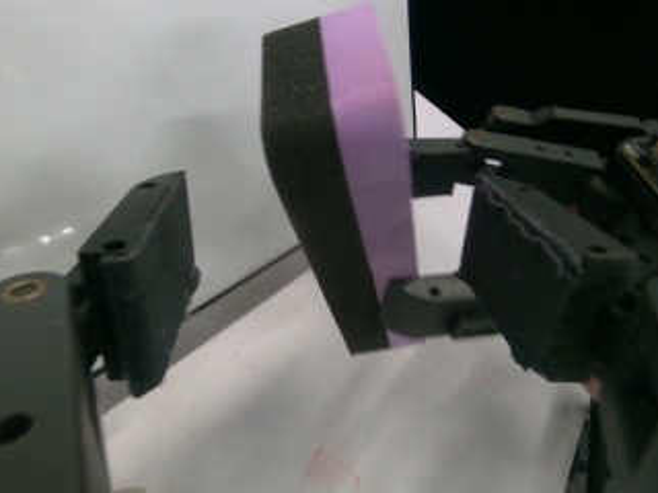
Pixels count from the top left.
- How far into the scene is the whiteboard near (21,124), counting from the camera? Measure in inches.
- Roughly 5.1 in from the viewpoint.
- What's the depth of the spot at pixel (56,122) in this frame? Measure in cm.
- Around 13.6 cm.
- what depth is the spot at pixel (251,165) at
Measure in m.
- It's 0.206 m away.
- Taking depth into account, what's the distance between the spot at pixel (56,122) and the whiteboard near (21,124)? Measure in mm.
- Straight line: 10 mm.
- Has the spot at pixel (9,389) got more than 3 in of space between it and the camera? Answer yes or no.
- no
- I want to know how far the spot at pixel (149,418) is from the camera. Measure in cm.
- Around 18.4 cm.
